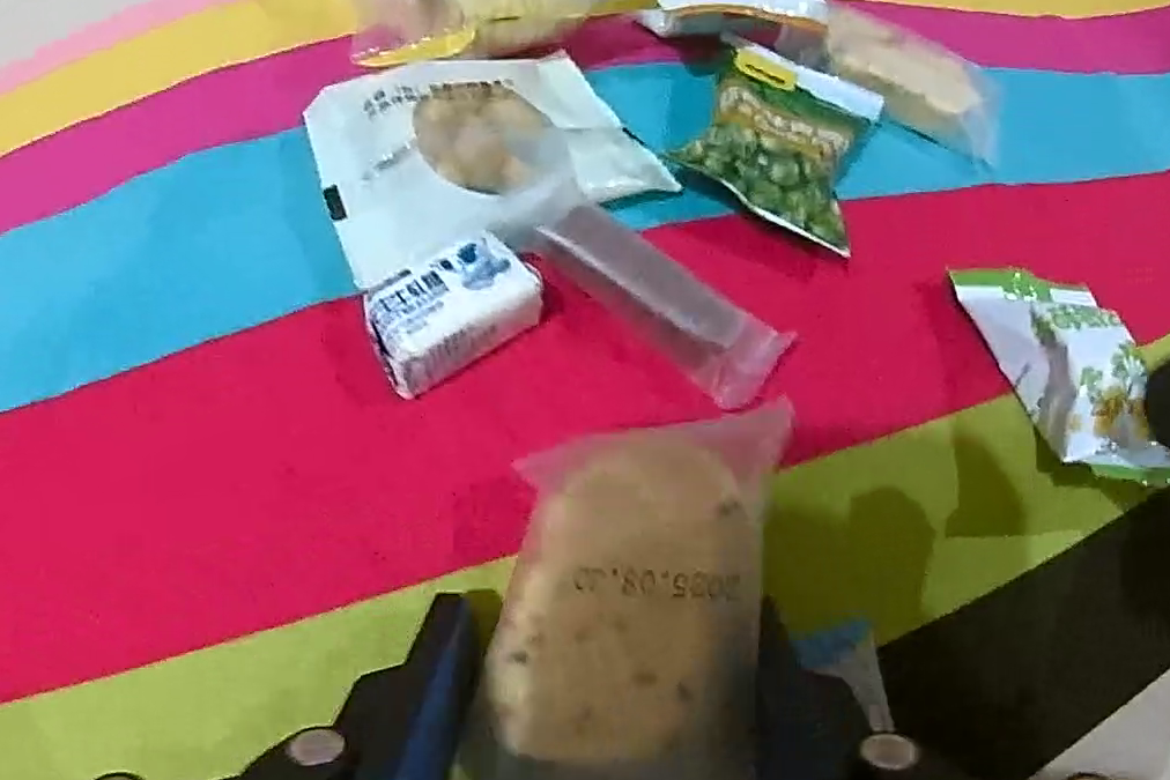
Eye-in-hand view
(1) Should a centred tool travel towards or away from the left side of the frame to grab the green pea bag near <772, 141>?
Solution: Away from.
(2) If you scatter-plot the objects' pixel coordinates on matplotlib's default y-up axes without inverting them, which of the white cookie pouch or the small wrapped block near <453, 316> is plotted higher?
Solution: The small wrapped block.
